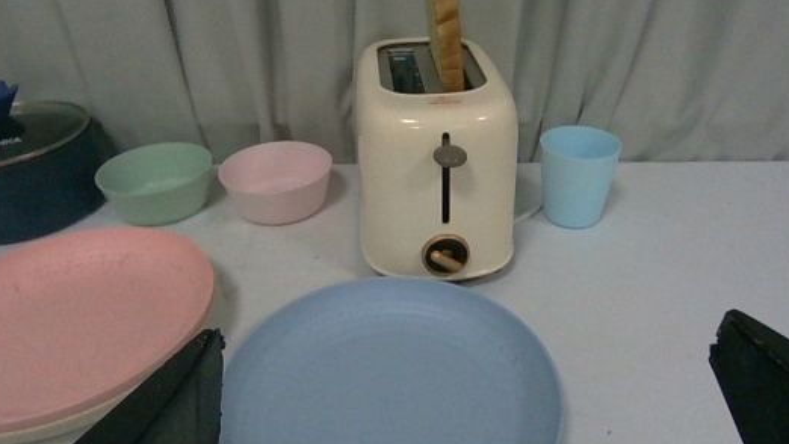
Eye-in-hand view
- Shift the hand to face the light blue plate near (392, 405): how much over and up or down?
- 1.1 centimetres to the left and 25.7 centimetres down should do it.
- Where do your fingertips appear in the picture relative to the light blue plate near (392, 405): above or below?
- In the picture, the fingertips are above the light blue plate near (392, 405).
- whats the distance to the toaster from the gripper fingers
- Distance is 35.5 centimetres.
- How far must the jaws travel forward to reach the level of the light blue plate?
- Looks like 20.7 centimetres.
